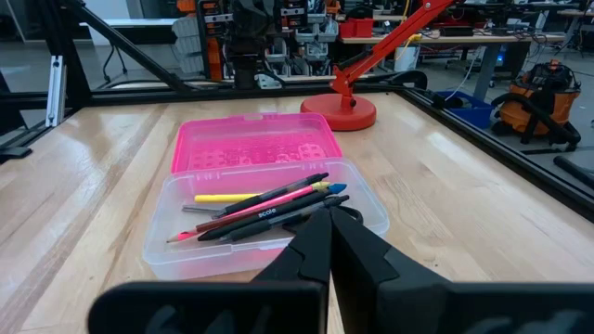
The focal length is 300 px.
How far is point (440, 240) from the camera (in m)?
0.298
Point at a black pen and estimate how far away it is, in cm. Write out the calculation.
Pixel: (261, 226)
Edge pixels: (219, 241), (348, 198)
Apparent span = sqrt((348 - 219)^2 + (241 - 198)^2) = 136 px
True span: about 14.1 cm
Depth = focal length * true span / apparent span = 300 * 14.1 / 136 = 31.1 cm
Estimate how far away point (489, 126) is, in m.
2.609
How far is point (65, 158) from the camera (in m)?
0.445
